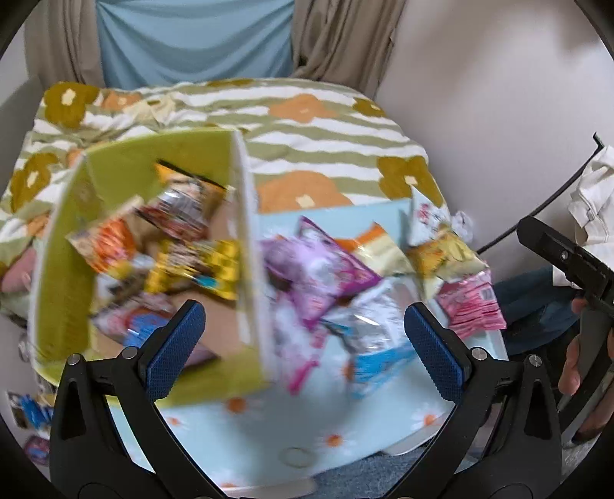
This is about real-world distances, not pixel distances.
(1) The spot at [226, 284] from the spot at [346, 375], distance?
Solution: 18.9 cm
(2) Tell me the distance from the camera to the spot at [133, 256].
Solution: 22.6 cm
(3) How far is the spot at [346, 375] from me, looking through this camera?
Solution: 26.2 cm
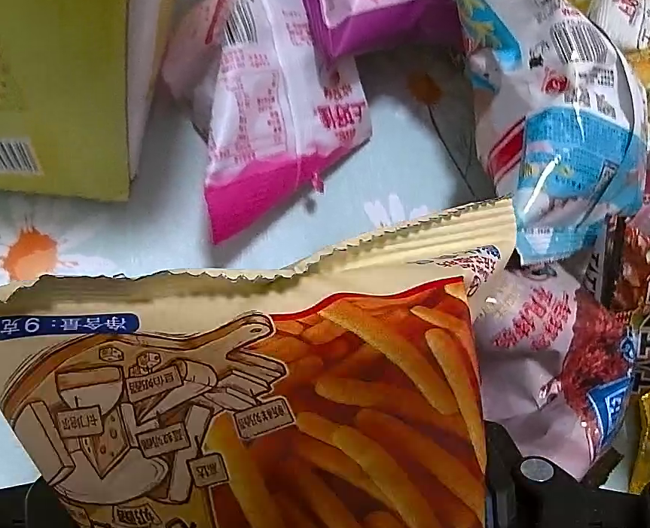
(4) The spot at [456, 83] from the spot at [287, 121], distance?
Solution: 13.2 cm
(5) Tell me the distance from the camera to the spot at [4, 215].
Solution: 14.5 cm
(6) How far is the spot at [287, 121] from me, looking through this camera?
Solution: 15.5 cm
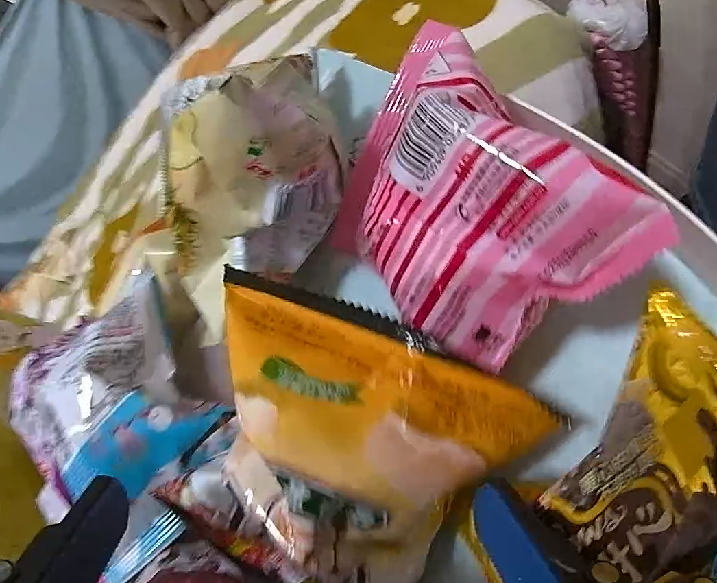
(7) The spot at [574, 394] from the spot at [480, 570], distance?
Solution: 7.1 cm
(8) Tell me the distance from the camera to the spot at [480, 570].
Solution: 12.3 cm
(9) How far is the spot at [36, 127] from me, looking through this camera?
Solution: 109.1 cm
